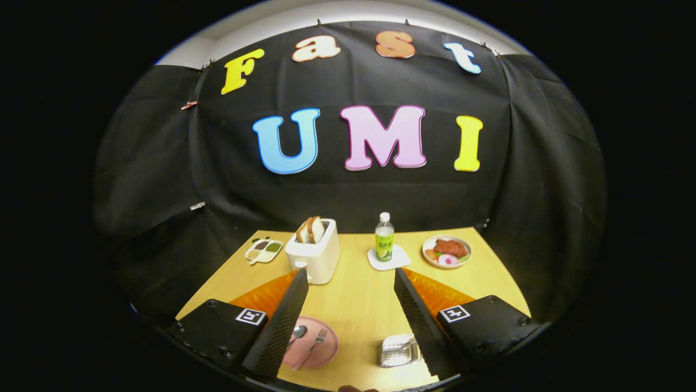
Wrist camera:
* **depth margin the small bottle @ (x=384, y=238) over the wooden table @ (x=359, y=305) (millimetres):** 126
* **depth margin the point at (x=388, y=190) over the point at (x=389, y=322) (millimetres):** 421
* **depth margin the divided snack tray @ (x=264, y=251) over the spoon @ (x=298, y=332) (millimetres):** 381
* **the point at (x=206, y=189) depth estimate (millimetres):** 802
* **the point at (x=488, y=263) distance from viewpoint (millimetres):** 490
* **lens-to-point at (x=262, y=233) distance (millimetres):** 895
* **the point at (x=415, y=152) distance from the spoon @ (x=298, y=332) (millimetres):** 819
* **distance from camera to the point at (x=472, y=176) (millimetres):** 711
